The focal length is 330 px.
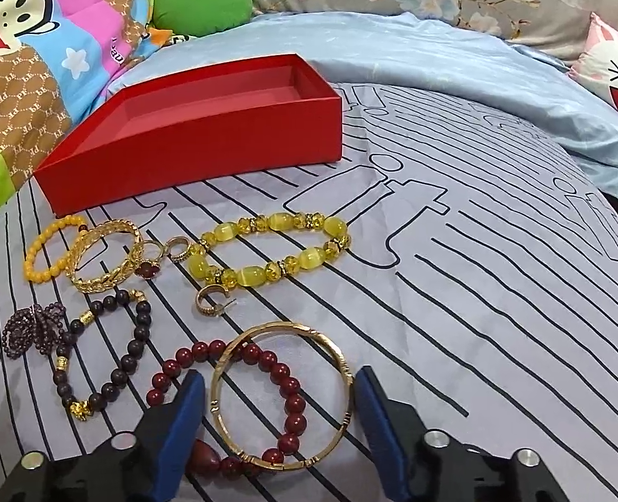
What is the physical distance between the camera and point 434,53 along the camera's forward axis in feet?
1.612

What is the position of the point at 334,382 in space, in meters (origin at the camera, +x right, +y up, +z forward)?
(0.011, -0.052, 0.123)

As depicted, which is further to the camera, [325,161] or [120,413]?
[325,161]

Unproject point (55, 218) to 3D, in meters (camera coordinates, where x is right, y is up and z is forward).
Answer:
(-0.218, 0.037, 0.224)

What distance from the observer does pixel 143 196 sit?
0.741 ft

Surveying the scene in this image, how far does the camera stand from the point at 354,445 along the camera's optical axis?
4.08 inches

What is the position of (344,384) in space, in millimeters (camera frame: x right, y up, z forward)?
(15, -52, 122)

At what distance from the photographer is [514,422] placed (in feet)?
0.334

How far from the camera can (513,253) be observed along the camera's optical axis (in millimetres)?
169

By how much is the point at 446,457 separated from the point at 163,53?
2.836 feet

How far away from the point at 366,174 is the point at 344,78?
0.856ft

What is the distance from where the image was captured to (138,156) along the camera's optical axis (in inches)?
8.08

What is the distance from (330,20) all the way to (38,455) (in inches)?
45.46

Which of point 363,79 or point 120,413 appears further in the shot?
point 363,79

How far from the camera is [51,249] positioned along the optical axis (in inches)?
7.67

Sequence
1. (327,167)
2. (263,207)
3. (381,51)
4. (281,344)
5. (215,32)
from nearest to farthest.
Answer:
(281,344) < (263,207) < (327,167) < (381,51) < (215,32)

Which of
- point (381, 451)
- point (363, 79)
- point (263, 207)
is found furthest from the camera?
point (363, 79)

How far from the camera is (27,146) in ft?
0.999

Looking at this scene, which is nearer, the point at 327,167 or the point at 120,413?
the point at 120,413

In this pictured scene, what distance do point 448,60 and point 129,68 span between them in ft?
1.976

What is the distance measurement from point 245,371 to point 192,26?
3.517 ft

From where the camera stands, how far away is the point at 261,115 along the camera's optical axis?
0.205 meters

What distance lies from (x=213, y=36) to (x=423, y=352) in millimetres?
973
